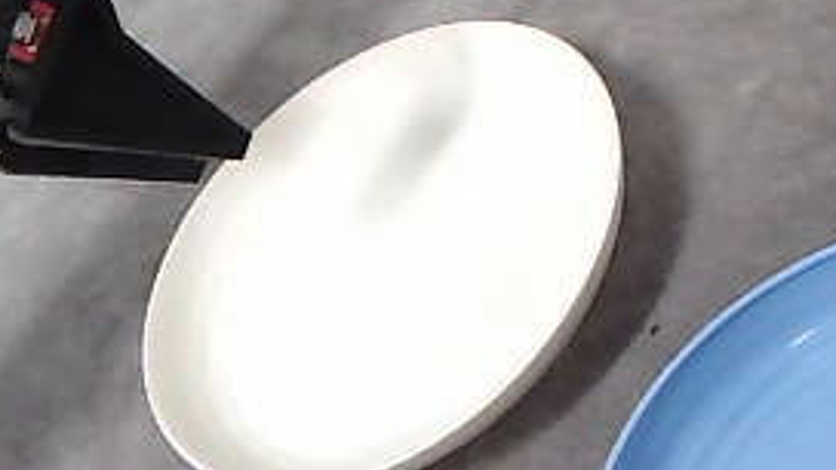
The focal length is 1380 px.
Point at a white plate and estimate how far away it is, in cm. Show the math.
Location: (373, 281)
Endpoints: (188, 461), (585, 64)
Apparent size = √((585 − 188)² + (461 − 64)²) = 561 px
Real size ≈ 19.6 cm
Distance = focal length × real size / apparent size = 1380 × 19.6 / 561 = 48.2 cm
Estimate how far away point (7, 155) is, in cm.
47.1
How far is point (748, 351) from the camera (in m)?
0.389
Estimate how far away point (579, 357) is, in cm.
44.5
